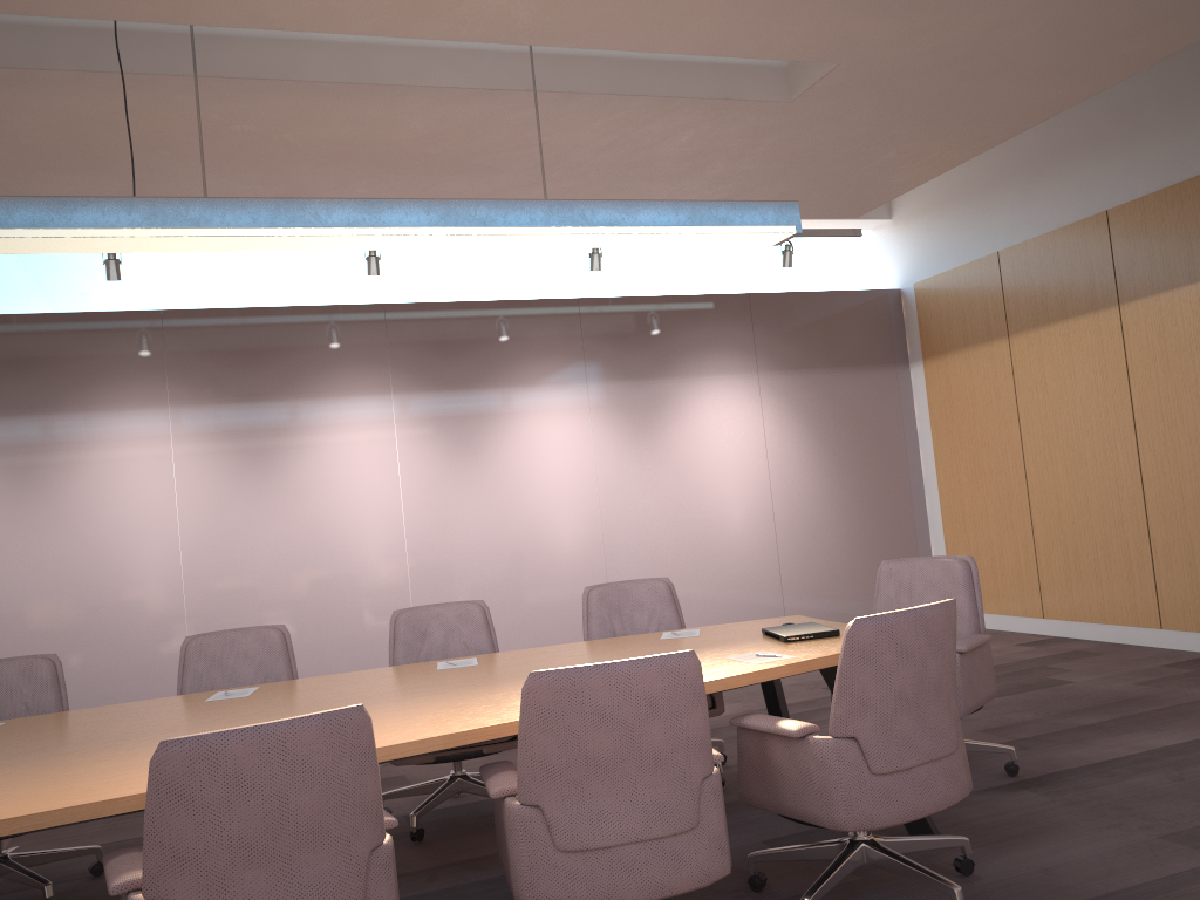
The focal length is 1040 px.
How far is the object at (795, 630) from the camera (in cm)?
420.5
